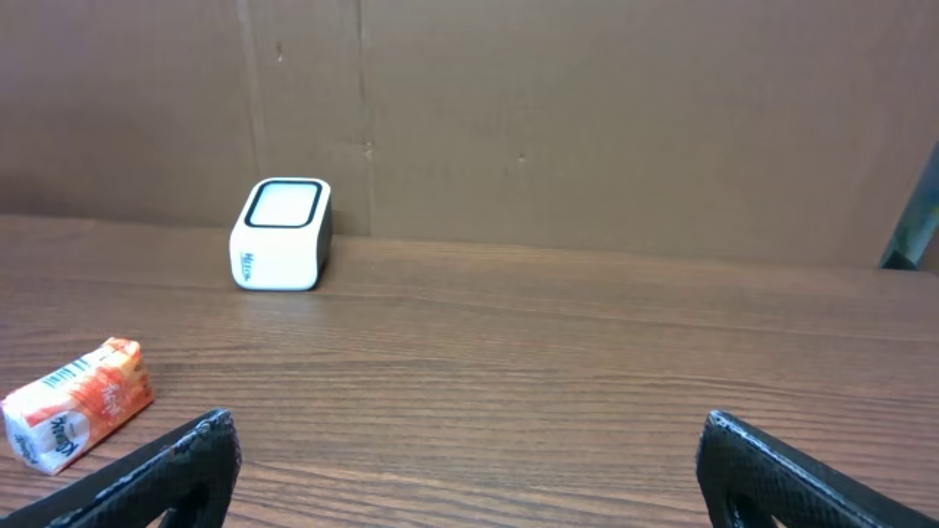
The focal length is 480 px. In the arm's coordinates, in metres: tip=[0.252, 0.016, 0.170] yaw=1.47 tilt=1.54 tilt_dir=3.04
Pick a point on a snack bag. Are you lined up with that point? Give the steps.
Snack bag: pixel (63, 411)
Going straight down, the gripper lands: below the picture
Offset right in the picture ≈ -0.240 m
Offset up in the picture ≈ 0.146 m
Picture right, in the arm's axes = (cos(yaw), sin(yaw)) = (cos(1.47), sin(1.47)) = (0.101, 0.995)
Picture up, in the arm's axes = (-sin(yaw), cos(yaw)) = (-0.995, 0.101)
Move = offset right × picture right + offset up × picture up = -0.240 × (0.101, 0.995) + 0.146 × (-0.995, 0.101) = (-0.170, -0.224) m
Target = tip + move = (0.252, 0.016) + (-0.170, -0.224) = (0.082, -0.208) m
Length of the move = √((-0.170)² + (-0.224)²) = 0.281 m
Lined up (within 0.02 m)? 0.281 ≥ 0.02, so no
